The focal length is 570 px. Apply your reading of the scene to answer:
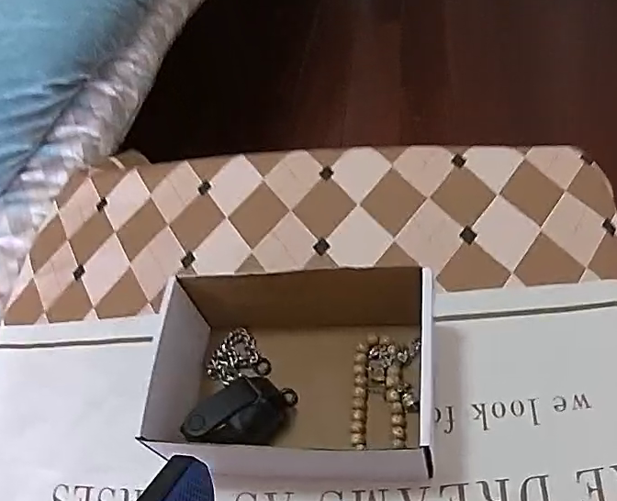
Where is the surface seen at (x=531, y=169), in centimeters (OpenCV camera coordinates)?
(19.5, -7.5, 47.3)

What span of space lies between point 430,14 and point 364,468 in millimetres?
1433

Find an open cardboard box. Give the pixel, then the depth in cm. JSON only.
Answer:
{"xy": [172, 356], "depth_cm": 37.5}

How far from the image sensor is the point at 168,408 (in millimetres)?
362

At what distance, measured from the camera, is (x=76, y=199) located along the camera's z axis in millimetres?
586

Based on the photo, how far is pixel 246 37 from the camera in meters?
1.570

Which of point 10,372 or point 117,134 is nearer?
point 10,372

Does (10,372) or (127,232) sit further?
(127,232)

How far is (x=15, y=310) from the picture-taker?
51.2cm

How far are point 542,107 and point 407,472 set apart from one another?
106.8 cm

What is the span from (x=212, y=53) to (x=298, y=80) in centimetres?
33.8

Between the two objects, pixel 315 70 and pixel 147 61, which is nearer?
pixel 147 61

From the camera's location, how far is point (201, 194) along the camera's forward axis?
21.25 inches

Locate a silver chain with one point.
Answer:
(233, 358)

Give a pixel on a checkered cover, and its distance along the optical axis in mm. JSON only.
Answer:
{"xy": [360, 200], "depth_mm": 491}

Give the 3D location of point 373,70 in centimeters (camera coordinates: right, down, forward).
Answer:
(14.4, -44.6, 134.7)

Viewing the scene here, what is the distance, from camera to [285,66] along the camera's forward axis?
1.432 m

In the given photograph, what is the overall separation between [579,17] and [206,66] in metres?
1.048

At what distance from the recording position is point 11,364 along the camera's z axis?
47.4cm

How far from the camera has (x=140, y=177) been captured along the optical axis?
22.65 inches
